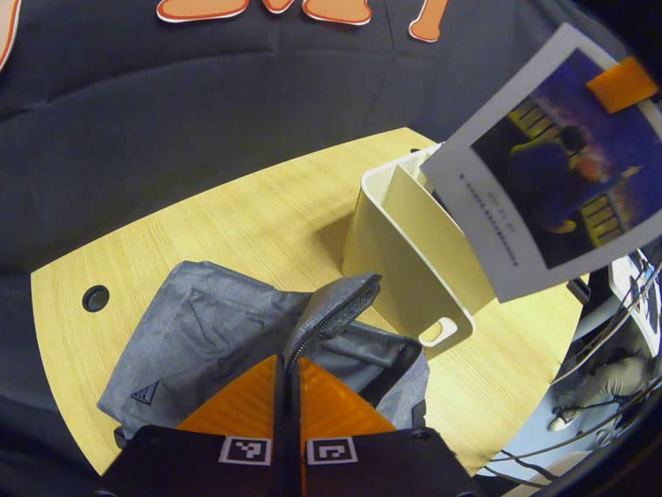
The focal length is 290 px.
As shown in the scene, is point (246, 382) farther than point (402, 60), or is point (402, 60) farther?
point (402, 60)

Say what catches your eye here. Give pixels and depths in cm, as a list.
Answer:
- grey schoolbag [211, 339]: 32.0 cm
- bookshelf [405, 251]: 32.2 cm
- wooden table [246, 224]: 50.7 cm

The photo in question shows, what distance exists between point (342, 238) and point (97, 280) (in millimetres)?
459

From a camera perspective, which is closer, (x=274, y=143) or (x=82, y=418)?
(x=82, y=418)

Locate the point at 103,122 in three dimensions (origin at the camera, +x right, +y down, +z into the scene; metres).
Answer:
(-0.298, -0.201, 0.256)

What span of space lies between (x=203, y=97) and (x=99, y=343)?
465mm

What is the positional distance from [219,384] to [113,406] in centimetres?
15.4

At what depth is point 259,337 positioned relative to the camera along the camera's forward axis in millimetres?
339

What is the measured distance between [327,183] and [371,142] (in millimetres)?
291

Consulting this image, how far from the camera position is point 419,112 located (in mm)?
831

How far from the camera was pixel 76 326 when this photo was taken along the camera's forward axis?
303 mm

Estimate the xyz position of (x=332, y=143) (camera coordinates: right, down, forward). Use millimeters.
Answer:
(12, -316, 705)

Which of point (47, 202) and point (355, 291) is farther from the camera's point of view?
point (47, 202)

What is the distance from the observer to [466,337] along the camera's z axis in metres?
0.295

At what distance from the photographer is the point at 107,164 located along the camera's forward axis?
1.036ft

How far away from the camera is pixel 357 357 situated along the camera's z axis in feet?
1.083

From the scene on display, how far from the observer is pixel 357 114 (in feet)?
2.144

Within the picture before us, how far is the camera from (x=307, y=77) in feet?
1.437
